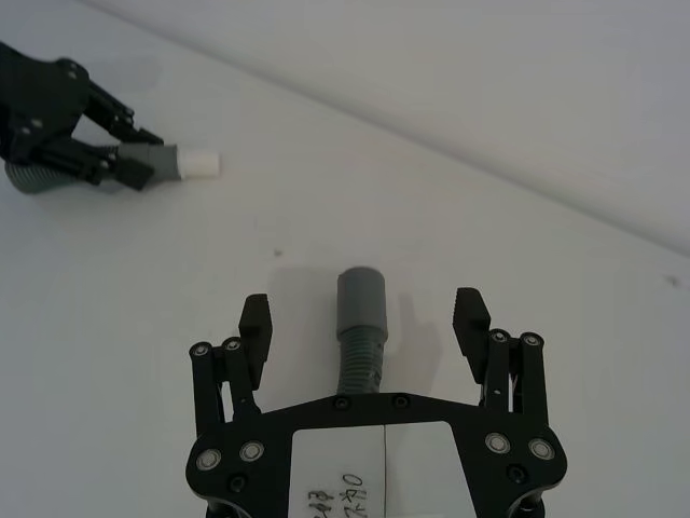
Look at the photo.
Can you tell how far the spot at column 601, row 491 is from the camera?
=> 189 mm
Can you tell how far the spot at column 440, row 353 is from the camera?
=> 224 mm
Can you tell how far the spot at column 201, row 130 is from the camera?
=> 321 mm
